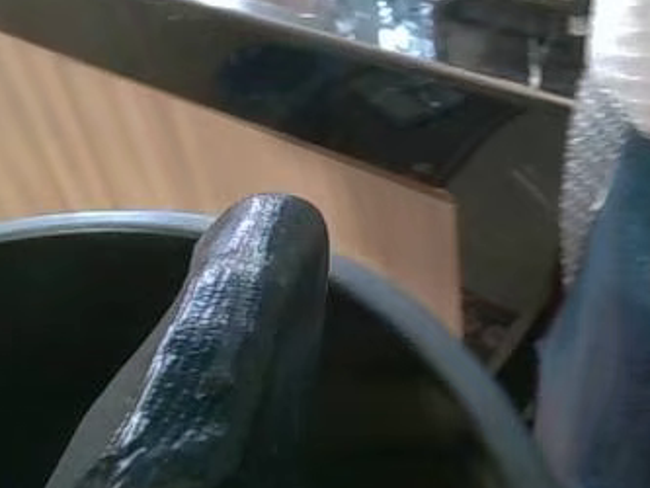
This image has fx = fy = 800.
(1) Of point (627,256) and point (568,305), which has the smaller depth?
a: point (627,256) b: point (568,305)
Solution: a
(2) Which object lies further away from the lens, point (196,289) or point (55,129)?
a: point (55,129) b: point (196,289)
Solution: a
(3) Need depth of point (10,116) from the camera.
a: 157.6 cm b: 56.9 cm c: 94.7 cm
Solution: c
